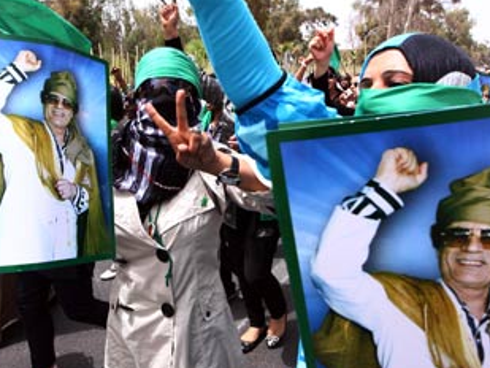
The framed poster @ (30, 156) appears at a camera distance of 1.88 m.
Comparing the green poster frame @ (29, 105) and the dark trousers @ (254, 264), the smaller distance from the camera belongs to the green poster frame.
